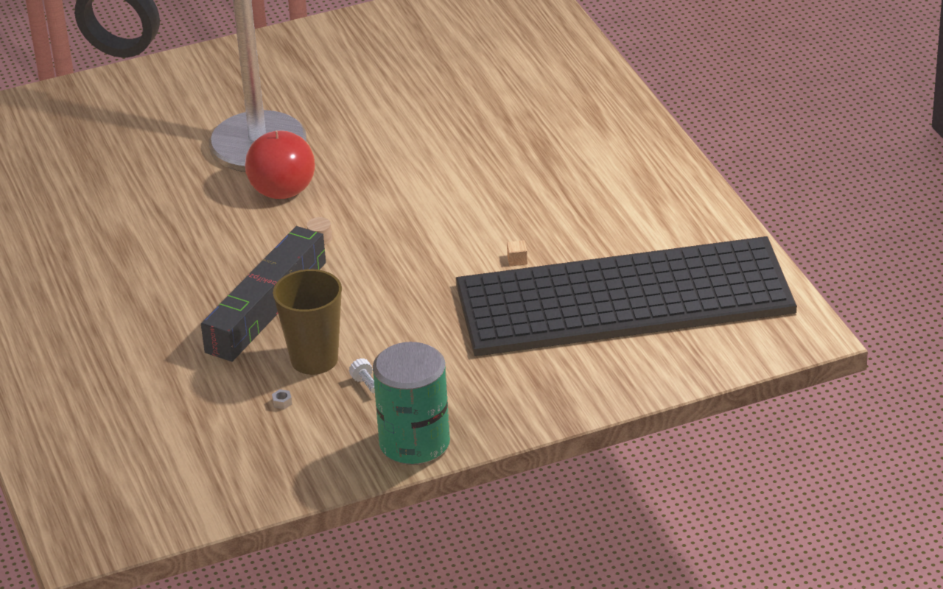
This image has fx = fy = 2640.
(1) For my depth test, please say which of the can at pixel column 411, row 403 and the spot at pixel column 242, row 31 is the farther object.
Solution: The spot at pixel column 242, row 31.
(2) Depth estimate for the block at pixel column 516, row 252, please.
Solution: I'd say 2.97 m.
(3) Check which of the spot at pixel column 426, row 452 and the spot at pixel column 225, row 54 is farther from the camera.
Solution: The spot at pixel column 225, row 54 is farther.
(4) how far between the can at pixel column 411, row 403 and the block at pixel column 516, row 252
Solution: I get 0.36 m.
(5) what's the real distance the keyboard at pixel column 623, row 295 to the spot at pixel column 191, row 42
Solution: Roughly 1.92 m.
